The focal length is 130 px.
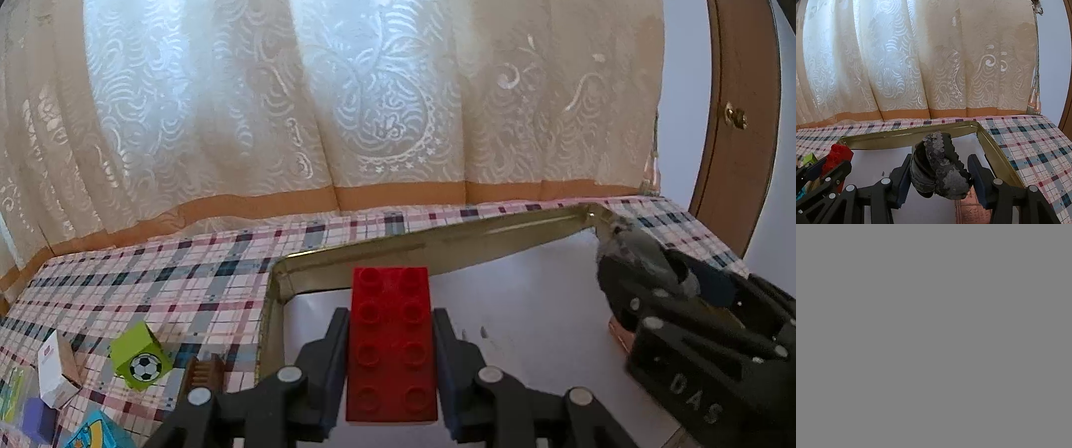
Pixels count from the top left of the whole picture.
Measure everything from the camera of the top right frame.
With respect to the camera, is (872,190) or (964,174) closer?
(872,190)

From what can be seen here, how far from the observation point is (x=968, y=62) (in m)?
0.27

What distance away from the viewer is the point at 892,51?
0.26 m

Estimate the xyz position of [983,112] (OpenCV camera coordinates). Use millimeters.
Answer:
(136, 0, 333)

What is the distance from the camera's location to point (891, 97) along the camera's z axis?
327mm

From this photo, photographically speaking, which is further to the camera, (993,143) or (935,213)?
(993,143)

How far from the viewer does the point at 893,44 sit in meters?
0.25

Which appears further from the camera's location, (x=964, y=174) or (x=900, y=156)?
(x=900, y=156)

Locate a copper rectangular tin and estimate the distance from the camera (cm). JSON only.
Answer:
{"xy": [971, 216], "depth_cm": 9.7}

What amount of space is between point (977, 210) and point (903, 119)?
297 millimetres

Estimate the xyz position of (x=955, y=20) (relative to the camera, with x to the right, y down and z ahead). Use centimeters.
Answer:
(4.5, -20.6, 22.4)

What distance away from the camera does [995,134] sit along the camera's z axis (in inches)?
10.38

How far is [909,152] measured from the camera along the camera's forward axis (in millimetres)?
225

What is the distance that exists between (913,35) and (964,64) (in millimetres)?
137

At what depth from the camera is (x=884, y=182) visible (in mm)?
70

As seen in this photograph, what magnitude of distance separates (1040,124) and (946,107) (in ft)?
0.95

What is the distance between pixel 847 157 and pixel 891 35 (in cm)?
25.9

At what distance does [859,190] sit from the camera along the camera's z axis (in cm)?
6.2
